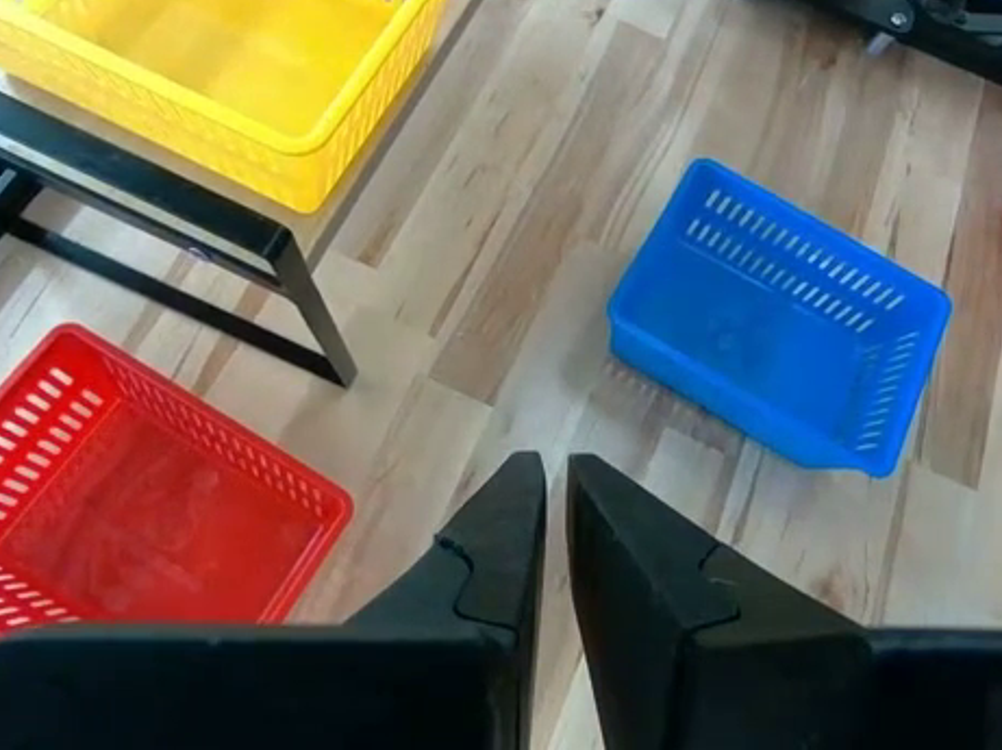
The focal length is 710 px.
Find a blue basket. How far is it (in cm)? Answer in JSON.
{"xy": [766, 314], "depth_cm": 41.3}
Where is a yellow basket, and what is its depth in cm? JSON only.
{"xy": [240, 61], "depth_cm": 41.5}
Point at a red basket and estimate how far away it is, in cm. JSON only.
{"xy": [103, 507], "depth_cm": 33.1}
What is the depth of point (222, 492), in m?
0.341
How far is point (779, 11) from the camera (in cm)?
50.3
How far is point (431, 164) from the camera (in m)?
0.423
